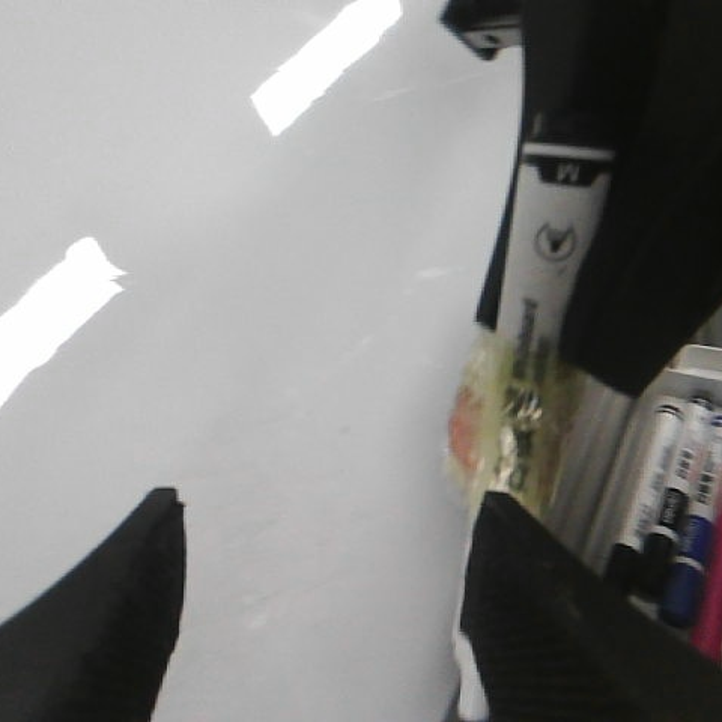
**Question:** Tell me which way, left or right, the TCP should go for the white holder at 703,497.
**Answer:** Right

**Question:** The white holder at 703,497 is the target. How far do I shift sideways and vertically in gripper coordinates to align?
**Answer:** Right 21.9 cm / down 16.7 cm

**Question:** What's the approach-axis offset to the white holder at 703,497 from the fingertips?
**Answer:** 26.7 cm

